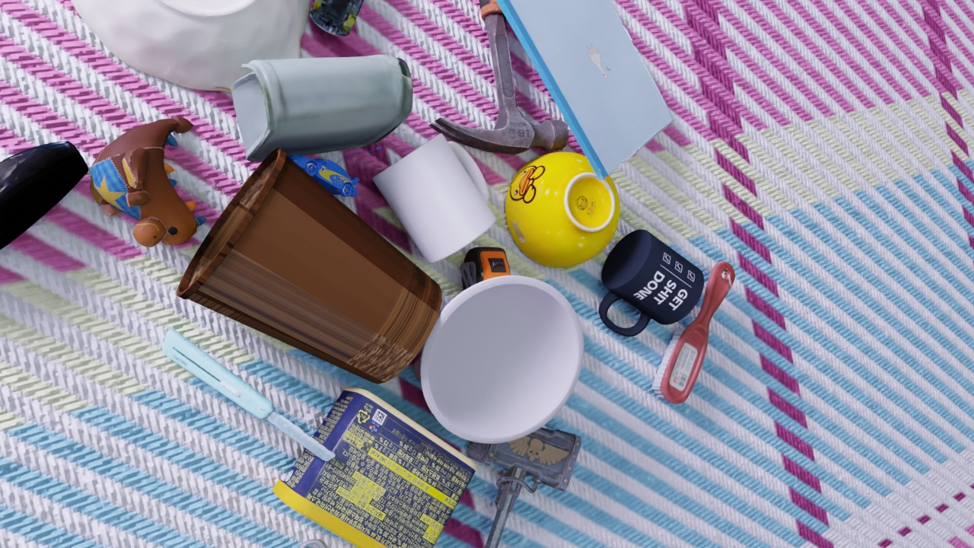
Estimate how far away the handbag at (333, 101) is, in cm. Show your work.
Edge pixels: (236, 116), (413, 92)
True size ~ 14.4 cm
Apparent size = sqrt((413 - 236)**2 + (116 - 92)**2) = 179 px
Focal length ~ 700 px
Depth = focal length * true size / apparent size = 700 * 14.4 / 179 = 56.3 cm
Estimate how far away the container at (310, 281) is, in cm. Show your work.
Edge pixels: (220, 215), (415, 357)
True size ~ 19.2 cm
Apparent size = sqrt((415 - 220)**2 + (357 - 215)**2) = 241 px
Depth = focal length * true size / apparent size = 700 * 19.2 / 241 = 55.8 cm
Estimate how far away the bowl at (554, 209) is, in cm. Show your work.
Edge pixels: (562, 151), (562, 268)
True size ~ 11.6 cm
Apparent size = 268 - 151 = 117 px
Depth = focal length * true size / apparent size = 700 * 11.6 / 117 = 69.4 cm
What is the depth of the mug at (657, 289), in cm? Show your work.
Edge pixels: (637, 229), (637, 334)
True size ~ 10.9 cm
Apparent size = 334 - 229 = 105 px
Depth = focal length * true size / apparent size = 700 * 10.9 / 105 = 72.7 cm
